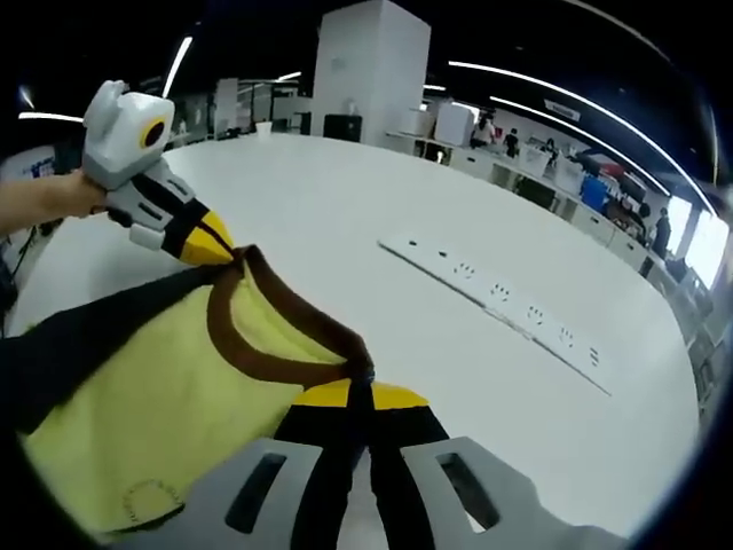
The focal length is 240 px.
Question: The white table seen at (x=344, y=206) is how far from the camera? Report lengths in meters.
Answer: 0.328m.

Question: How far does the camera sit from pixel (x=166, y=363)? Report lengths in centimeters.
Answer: 10.7cm.

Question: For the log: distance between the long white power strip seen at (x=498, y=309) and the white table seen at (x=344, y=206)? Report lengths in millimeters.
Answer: 238mm.

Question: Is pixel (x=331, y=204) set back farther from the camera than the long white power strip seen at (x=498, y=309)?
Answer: Yes.

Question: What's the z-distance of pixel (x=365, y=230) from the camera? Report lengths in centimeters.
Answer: 27.4cm.

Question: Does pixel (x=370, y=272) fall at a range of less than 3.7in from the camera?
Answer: No.

